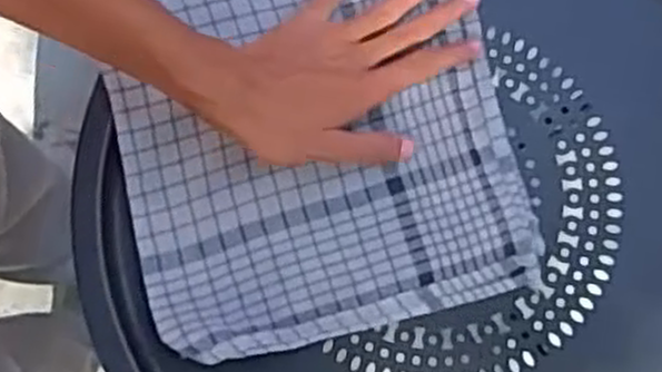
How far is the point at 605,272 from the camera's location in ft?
1.864

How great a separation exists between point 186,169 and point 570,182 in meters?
0.247

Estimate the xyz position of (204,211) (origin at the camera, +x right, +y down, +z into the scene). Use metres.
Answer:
(-0.081, 0.015, 0.574)

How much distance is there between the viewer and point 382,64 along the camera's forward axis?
565mm

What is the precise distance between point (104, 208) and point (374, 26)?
20.8 centimetres

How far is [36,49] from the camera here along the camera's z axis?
1427mm

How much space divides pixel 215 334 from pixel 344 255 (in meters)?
0.092

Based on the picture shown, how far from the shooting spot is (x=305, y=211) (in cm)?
57.1

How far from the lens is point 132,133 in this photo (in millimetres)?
566

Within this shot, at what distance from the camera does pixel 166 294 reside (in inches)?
22.11

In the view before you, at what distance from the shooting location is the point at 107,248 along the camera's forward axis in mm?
573

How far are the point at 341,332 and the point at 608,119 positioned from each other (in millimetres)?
229

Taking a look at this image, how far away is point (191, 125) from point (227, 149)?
0.098ft

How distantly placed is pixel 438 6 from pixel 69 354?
71.6 centimetres

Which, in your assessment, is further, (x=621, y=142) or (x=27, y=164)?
(x=27, y=164)

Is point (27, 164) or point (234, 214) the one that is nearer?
point (234, 214)

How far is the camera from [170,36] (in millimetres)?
497

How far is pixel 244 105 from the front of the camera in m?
0.528

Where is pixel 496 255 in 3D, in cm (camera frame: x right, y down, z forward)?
(10.3, 4.2, 56.2)

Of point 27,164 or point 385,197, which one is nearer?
point 385,197

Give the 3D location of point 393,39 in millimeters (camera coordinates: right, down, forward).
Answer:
(40, -95, 572)
